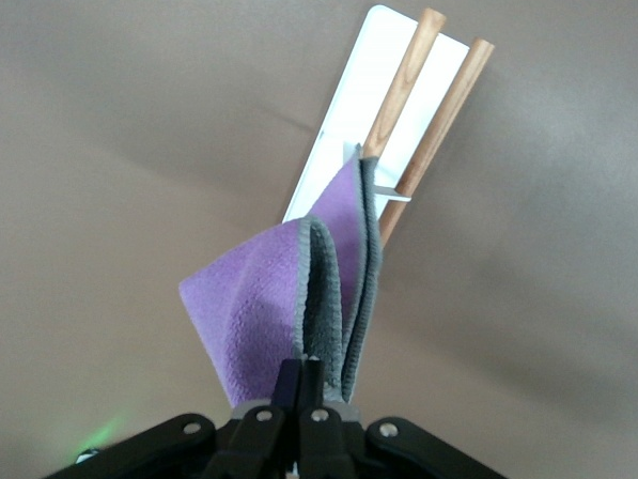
Which is further off, the towel at pixel (263, 303) or point (24, 137)?
A: the towel at pixel (263, 303) B: point (24, 137)
B

Need depth of the rack at pixel (352, 110) from the camera.
A: 39.5 centimeters B: 26.2 centimeters C: 89.7 centimeters D: 59.5 centimeters
A

For this image, determine the depth of point (144, 441).
A: 4.9 centimeters B: 2.3 centimeters C: 10.7 centimeters
C

Is the gap between the camera and point (551, 124) smaller than 80 centimeters?
A: No B: Yes
B

What's the camera depth reading for point (42, 17)?
A: 38.2 centimeters B: 23.6 centimeters
A

Which sits in front relative to the camera, point (354, 129) or point (33, 269)?
A: point (354, 129) B: point (33, 269)
A

What is the distance between the camera and point (112, 376)?
A: 154.0 centimeters B: 57.2 centimeters C: 93.9 centimeters
B

